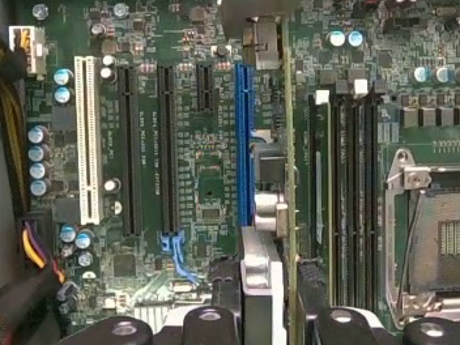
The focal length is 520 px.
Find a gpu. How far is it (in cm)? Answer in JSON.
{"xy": [268, 286], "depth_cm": 13.4}
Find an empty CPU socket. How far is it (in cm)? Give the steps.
Location: (452, 234)
Opposite edges: (449, 166), (451, 303)
Size in pixels = sqrt((451 - 449)^2 + (303 - 166)^2) = 137 px
Actual size: about 7.7 cm
Distance from the camera = focal length * actual size / size in pixels = 520 * 7.7 / 137 = 29.2 cm
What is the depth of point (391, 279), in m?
0.285
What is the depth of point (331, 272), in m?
0.257
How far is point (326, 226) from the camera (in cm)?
27.9
